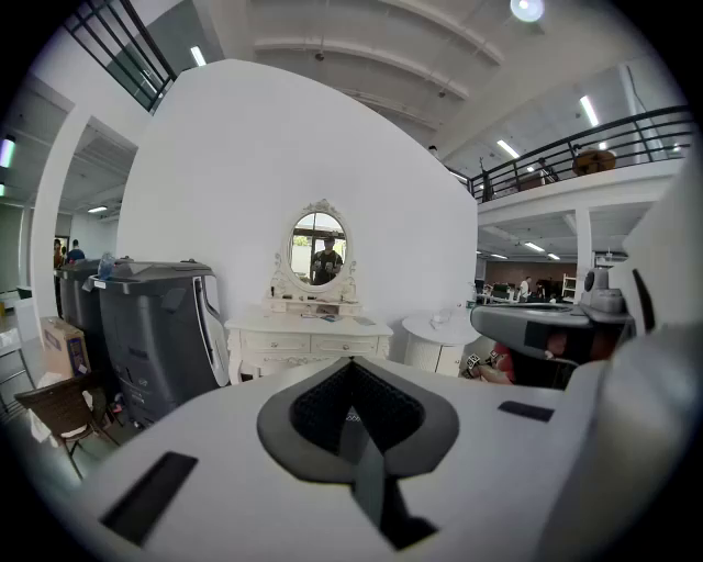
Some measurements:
Estimate the distance from the camera to the dressing table at <309, 335>. Give it in cm.
Answer: 86.9 centimetres from the camera.
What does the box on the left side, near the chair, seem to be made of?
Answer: It seems to be made of cardboard.
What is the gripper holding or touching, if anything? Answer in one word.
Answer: Nothing
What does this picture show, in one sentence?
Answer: It is a fisheye view of a large indoor space with high ceilings, where an ornate white dressing table stands against a white wall, with large dark grey equipment cases and other furniture nearby.
What distance is there between the spot at <205, 301> and the dressing table at <309, 335>? Give it in cm.
Answer: Approximately 64.1 centimetres.
Does the camera see the spot at <301, 274> at a greater distance than the spot at <205, 301>?
Answer: yes
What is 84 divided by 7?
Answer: 84 divided by 7 is 12.
